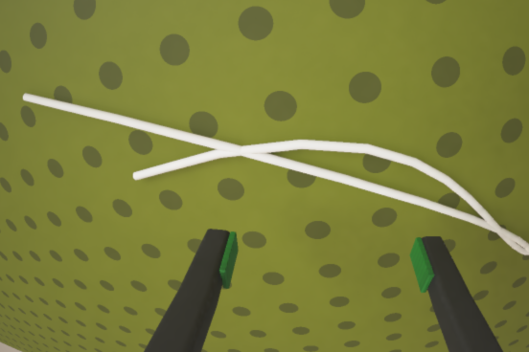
What is the remaining forward travel for the fingers to reach the point at 287,151? Answer in a sentence. Only counting the approach direction, the point at 287,151 is forward of the fingertip plane by 0.034 meters.
Give the sideways, vertical and forward/back distances from the fingertips to the point at 44,282. Answer in a sentence. My fingers reach the point at 44,282 once I move 0.235 meters left, 0.120 meters down and 0.036 meters forward.
Which direction and how far sideways to align the fingertips with the point at 287,151? Answer in a sentence. To be in line with the point at 287,151, the fingertips should slide 0.015 meters left.
